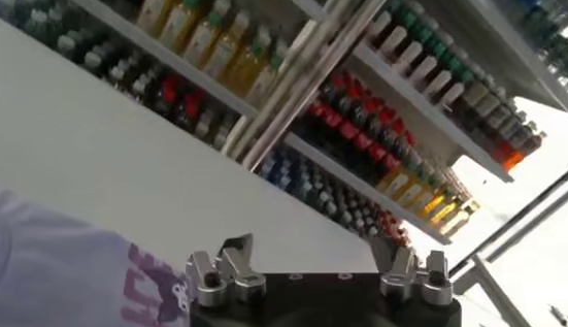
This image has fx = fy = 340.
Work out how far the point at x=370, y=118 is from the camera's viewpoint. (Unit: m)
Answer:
It's about 1.161 metres away.
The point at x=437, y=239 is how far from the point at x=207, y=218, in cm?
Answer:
Looks like 126.5 centimetres.
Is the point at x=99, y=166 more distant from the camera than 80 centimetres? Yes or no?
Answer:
No
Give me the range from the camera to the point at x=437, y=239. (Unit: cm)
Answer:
About 140.7 centimetres.
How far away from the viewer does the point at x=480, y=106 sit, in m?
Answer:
It's roughly 1.190 metres from the lens.
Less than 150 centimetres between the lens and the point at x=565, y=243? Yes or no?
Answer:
No
